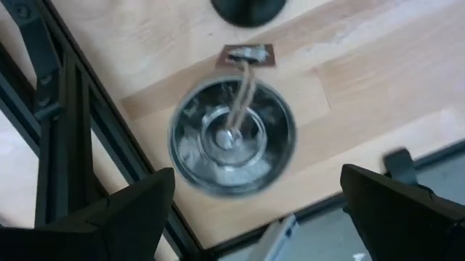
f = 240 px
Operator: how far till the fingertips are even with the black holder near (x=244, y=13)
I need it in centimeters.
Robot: about 11.8 cm
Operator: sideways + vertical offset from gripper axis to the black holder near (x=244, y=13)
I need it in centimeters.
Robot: 0.2 cm to the left / 8.2 cm up
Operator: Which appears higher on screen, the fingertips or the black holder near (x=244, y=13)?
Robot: the black holder near (x=244, y=13)
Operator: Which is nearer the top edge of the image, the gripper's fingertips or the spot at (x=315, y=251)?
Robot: the gripper's fingertips
